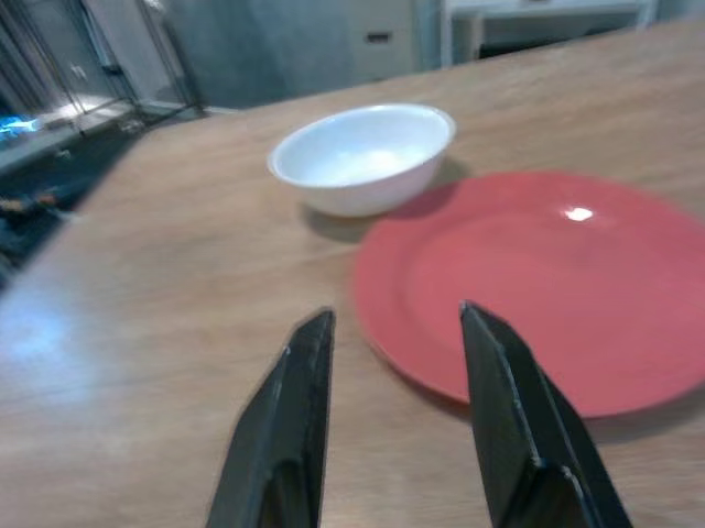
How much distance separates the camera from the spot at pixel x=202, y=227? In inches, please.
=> ~16.0 in
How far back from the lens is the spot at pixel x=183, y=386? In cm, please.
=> ~25.7 cm
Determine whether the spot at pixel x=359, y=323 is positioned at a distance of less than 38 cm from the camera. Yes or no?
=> yes
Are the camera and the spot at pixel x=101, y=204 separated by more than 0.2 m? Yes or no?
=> yes
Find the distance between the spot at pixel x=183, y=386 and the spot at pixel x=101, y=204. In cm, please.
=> ~34.2 cm
